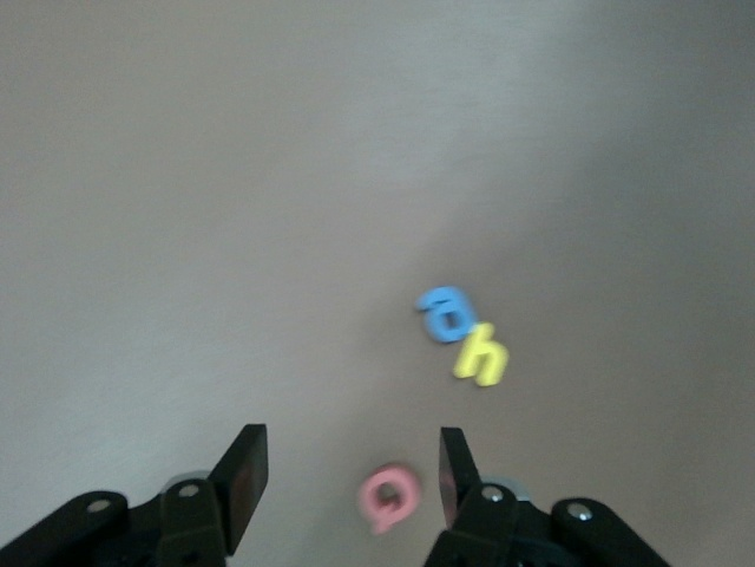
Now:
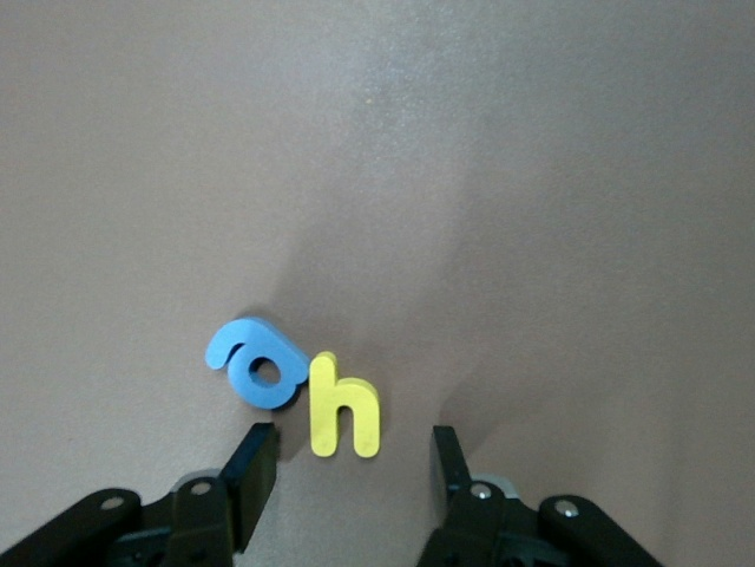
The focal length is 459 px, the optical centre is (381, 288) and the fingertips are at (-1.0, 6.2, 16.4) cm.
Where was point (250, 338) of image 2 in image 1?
[453, 299]
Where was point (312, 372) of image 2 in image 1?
[473, 331]
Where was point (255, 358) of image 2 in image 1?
[451, 311]
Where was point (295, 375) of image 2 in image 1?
[467, 327]
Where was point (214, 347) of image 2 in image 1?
[424, 297]
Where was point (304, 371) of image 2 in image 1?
[472, 328]
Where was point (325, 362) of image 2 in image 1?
[484, 328]
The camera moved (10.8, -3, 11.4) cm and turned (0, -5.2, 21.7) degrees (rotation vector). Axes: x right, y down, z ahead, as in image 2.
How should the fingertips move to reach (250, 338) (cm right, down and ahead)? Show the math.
Match in image 1: (453, 299)
Lens distortion: small
Corrected for the turn = (453, 299) rotated by (0, 5.2, -21.7) degrees = (494, 263)
Disparity in x = 494 - 250 = 244 px
Pixels from centre = 494 - 381 = 113 px
Depth = (focal length * move right - pixels from centre * move ahead) / disparity = (459 * 10.8 - 113 * 11.4) / 244 = (4957.2 - 1288.2) / 244 = 3669 / 244 = 15.0 cm
Right of the camera = (x - centre x) * depth / focal length = (250 - 381) * 15.0 / 459 = -4.3 cm
Down from the camera = (y - centre y) * depth / focal length = (338 - 288) * 15.0 / 459 = 1.6 cm
From the fingertips = (right, down, depth) - fingertips = (-4.3, 1.6, 15.0) - (-1.0, 6.2, 16.4) = (-3.3, -4.6, -1.4) cm
Is that point where the fingertips would close? no
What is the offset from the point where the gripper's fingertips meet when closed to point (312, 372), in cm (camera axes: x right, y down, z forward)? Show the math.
Match in image 1: (473, 331)
Lens distortion: small
Corrected for the turn = (473, 331) rotated by (0, 5.2, -21.7) degrees = (526, 286)
Disparity in x = 526 - 312 = 214 px
Pixels from centre = 526 - 381 = 145 px
Depth = (focal length * move right - pixels from centre * move ahead) / disparity = (459 * 10.8 - 145 * 11.4) / 214 = (4957.2 - 1653) / 214 = 3304.2 / 214 = 15.4 cm
Right of the camera = (x - centre x) * depth / focal length = (312 - 381) * 15.4 / 459 = -2.3 cm
Down from the camera = (y - centre y) * depth / focal length = (372 - 288) * 15.4 / 459 = 2.8 cm
From the fingertips = (right, down, depth) - fingertips = (-2.3, 2.8, 15.4) - (-1.0, 6.2, 16.4) = (-1.3, -3.4, -1.0) cm
Is that point where the fingertips would close? no
